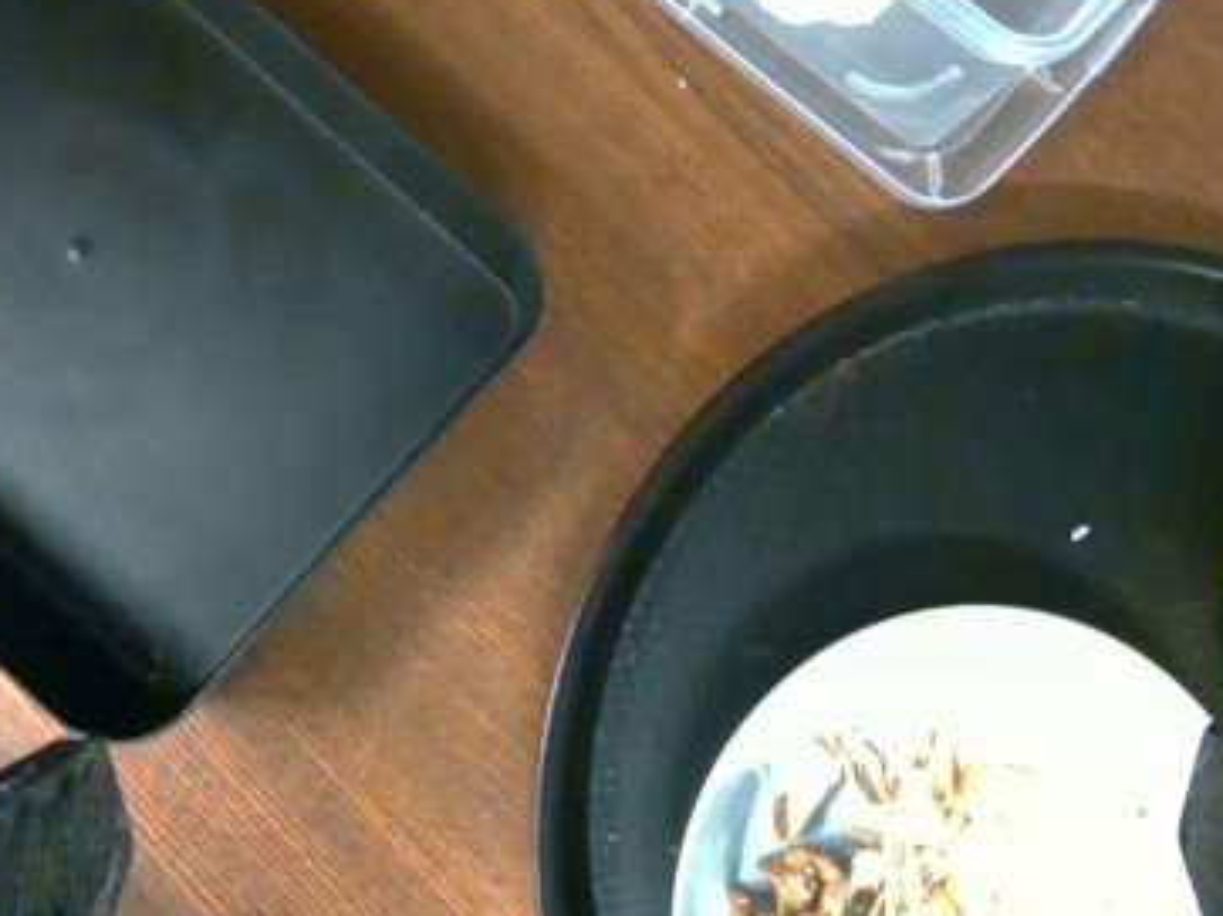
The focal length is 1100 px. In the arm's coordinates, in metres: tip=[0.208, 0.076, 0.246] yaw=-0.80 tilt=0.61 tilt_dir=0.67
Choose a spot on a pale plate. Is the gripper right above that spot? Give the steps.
Pale plate: pixel (988, 674)
Going straight down, the gripper lands at: (602, 629)
Offset right in the picture ≈ 0.120 m
Offset up in the picture ≈ -0.014 m
Picture right, in the arm's axes = (cos(yaw), sin(yaw)) = (cos(-0.80), sin(-0.80)) = (0.697, -0.717)
Picture up, in the arm's axes = (-sin(yaw), cos(yaw)) = (0.717, 0.697)
Move = offset right · picture right + offset up · picture up = 0.120 · (0.697, -0.717) + (-0.014) · (0.717, 0.697) = (0.074, -0.096) m
Goal = tip + move = (0.208, 0.076) + (0.074, -0.096) = (0.282, -0.020) m
Length of the move = √(0.074² + (-0.096)²) = 0.121 m
Lined up (within 0.02 m)? 0.121 ≥ 0.02, so no
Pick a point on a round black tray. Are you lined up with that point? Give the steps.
Round black tray: pixel (1042, 434)
Going straight down, the gripper lands at: (602, 629)
Offset right in the picture ≈ 0.144 m
Offset up in the picture ≈ 0.064 m
Picture right, in the arm's axes = (cos(yaw), sin(yaw)) = (cos(-0.80), sin(-0.80)) = (0.697, -0.717)
Picture up, in the arm's axes = (-sin(yaw), cos(yaw)) = (0.717, 0.697)
Move = offset right · picture right + offset up · picture up = 0.144 · (0.697, -0.717) + 0.064 · (0.717, 0.697) = (0.146, -0.059) m
Goal = tip + move = (0.208, 0.076) + (0.146, -0.059) = (0.354, 0.017) m
Length of the move = √(0.146² + (-0.059)²) = 0.157 m
Lined up (within 0.02 m)? 0.157 ≥ 0.02, so no
